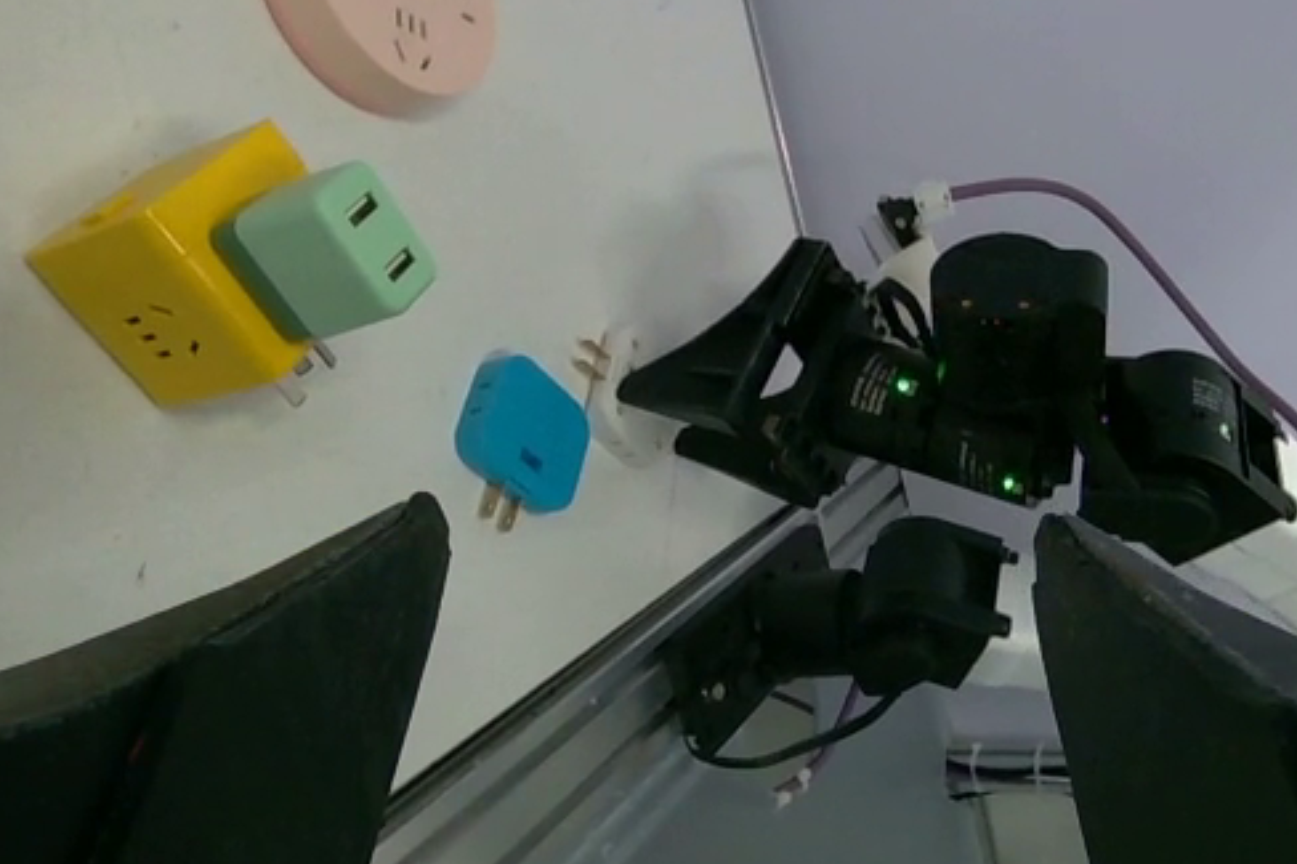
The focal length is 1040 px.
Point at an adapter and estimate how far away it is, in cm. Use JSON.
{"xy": [524, 432], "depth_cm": 45.8}
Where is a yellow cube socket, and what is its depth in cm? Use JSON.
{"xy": [134, 267], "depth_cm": 28.4}
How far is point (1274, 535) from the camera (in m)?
0.442
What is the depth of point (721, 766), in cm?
58.3
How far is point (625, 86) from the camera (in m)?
0.602
